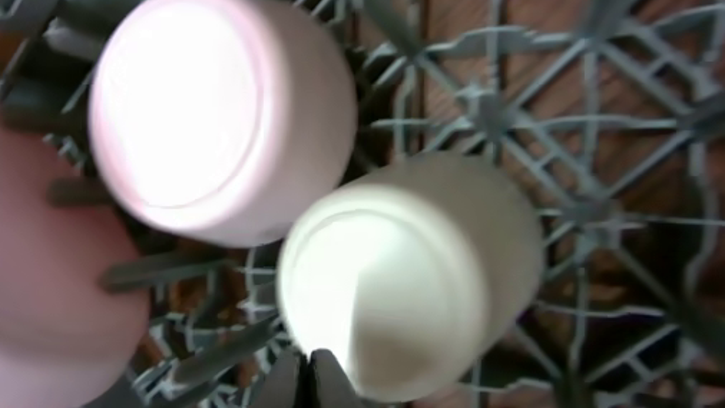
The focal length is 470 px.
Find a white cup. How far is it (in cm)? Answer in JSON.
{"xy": [413, 264], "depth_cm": 11.6}
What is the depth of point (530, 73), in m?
0.207
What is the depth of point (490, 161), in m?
0.208
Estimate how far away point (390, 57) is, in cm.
22.6
